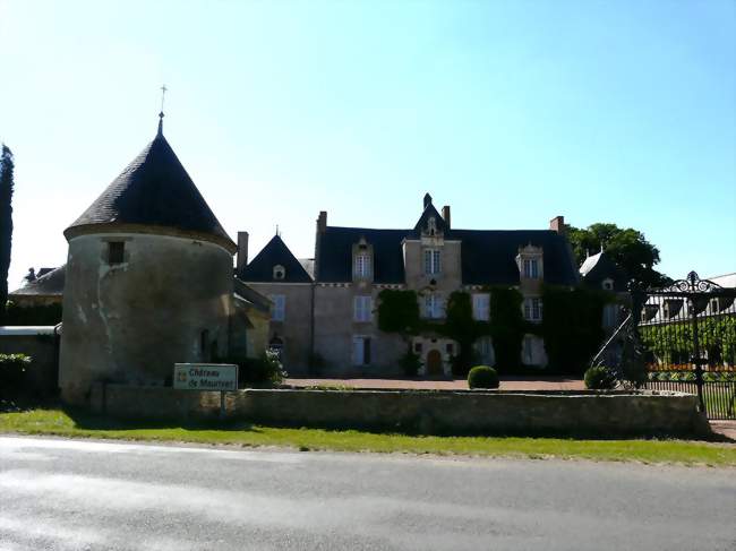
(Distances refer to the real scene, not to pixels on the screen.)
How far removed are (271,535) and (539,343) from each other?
3298cm

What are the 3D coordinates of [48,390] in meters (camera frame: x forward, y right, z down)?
(19.50, -10.58, 3.82)

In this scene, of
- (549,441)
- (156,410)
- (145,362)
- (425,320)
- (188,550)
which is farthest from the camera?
(425,320)

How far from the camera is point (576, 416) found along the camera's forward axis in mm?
12609

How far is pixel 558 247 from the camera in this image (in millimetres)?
39375

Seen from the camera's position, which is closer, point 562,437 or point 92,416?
point 562,437

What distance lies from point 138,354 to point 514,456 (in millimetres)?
11749

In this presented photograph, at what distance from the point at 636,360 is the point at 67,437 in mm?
13651

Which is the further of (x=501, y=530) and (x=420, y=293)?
(x=420, y=293)

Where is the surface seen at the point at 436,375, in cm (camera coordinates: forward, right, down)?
(3562, 414, 602)

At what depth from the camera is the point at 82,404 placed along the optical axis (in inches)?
675

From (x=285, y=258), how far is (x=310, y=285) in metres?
2.44

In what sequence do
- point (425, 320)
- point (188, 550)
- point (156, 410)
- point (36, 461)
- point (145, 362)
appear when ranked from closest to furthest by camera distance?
point (188, 550) < point (36, 461) < point (156, 410) < point (145, 362) < point (425, 320)

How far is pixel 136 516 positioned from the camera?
6000mm

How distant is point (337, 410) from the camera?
13227mm

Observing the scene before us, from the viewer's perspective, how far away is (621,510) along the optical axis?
646cm

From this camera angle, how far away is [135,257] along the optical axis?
17.6 m

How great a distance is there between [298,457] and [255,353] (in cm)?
1355

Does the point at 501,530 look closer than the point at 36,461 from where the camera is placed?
Yes

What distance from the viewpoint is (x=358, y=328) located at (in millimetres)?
35750

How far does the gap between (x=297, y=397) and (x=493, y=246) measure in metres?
28.1

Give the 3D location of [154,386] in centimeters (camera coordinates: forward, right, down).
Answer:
(1583, -573, 298)

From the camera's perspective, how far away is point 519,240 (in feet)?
130
